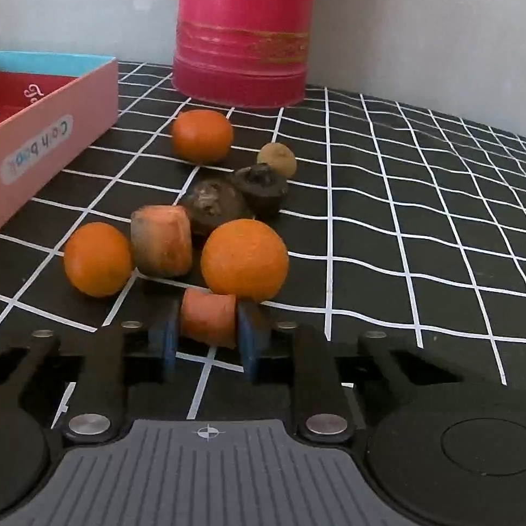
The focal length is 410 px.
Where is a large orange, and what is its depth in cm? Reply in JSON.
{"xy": [244, 260], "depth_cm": 16.6}
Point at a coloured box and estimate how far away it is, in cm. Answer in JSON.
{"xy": [4, 167], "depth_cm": 20.2}
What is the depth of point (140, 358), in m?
0.088
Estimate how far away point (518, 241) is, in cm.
23.4
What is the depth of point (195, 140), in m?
0.269
